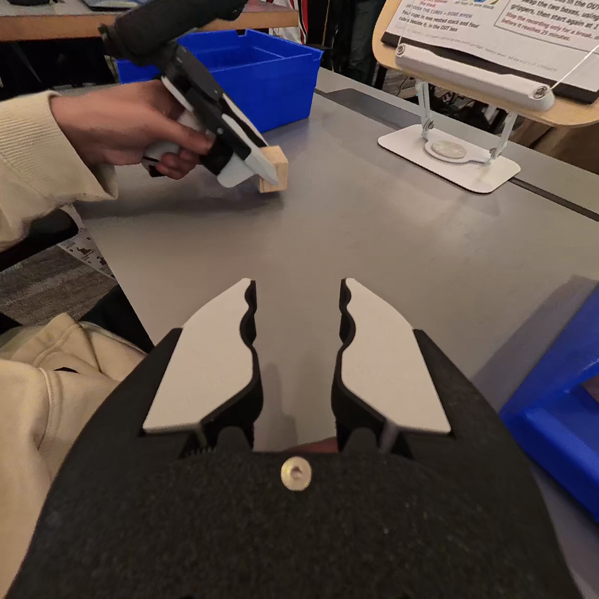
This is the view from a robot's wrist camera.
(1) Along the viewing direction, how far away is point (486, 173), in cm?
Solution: 43.2 cm.
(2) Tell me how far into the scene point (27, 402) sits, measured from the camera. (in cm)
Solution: 19.4 cm.
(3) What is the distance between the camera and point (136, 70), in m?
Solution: 0.396 m.
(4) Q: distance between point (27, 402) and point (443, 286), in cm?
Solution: 39.0 cm.
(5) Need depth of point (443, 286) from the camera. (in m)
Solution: 0.278 m.
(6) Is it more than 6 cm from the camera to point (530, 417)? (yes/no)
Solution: Yes.
